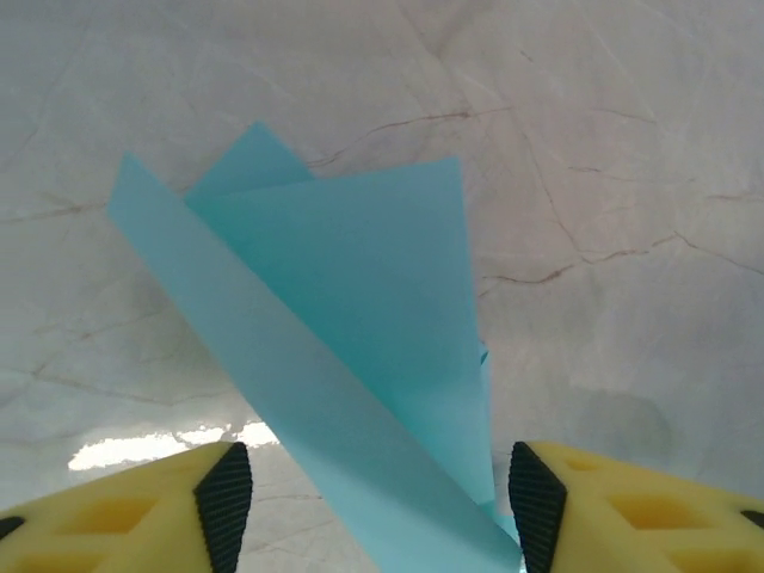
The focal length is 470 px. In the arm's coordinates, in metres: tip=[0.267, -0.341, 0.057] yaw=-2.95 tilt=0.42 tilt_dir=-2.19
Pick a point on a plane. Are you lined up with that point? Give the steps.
Plane: at (358, 310)
Spot straight below the gripper: (378, 464)
Error right in the picture ~ 0.003 m
Error up in the picture ~ 0.026 m
Picture right, in the arm's axes = (cos(yaw), sin(yaw)) = (cos(-2.95), sin(-2.95)) = (-0.982, -0.190)
Picture up, in the arm's axes = (-sin(yaw), cos(yaw)) = (0.190, -0.982)
Move = error right * picture right + error up * picture up = 0.003 * (-0.982, -0.190) + 0.026 * (0.190, -0.982) = (0.002, -0.026) m
New position = tip + move = (0.267, -0.341) + (0.002, -0.026) = (0.269, -0.367) m
Distance to move = sqrt(0.002**2 + (-0.026)**2) = 0.026 m
Lined up (within 0.02 m)? 0.026 >= 0.02, so no
